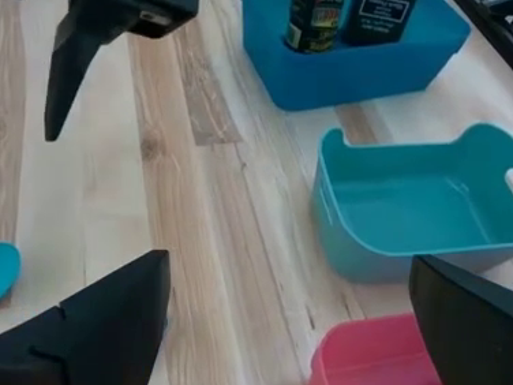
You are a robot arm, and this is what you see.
[request] If this photo were cut into a left photo and a right photo, which one, left or right, would the blue bin located at (x=347, y=75) mostly fit into?
[reply] Right.
[request] After a quarter turn to the right, which edge would the blue bin located at (x=347, y=75) be closer to, the bottom or top?
[reply] Bottom.
[request] If you faced the camera, which of your ears, left or right, would be nearer to the red tray located at (x=374, y=372)?
[reply] Left.
